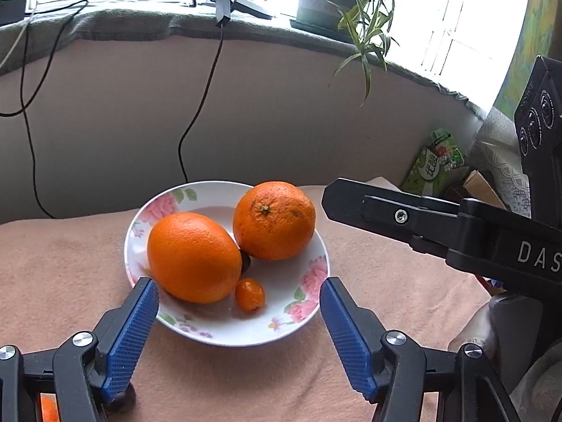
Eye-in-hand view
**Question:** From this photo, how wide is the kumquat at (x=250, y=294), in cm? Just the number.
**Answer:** 2.4

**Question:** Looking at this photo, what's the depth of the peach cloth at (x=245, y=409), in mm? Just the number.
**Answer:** 165

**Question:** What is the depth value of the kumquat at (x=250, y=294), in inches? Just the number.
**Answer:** 8.5

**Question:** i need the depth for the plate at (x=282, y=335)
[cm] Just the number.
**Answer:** 18.4

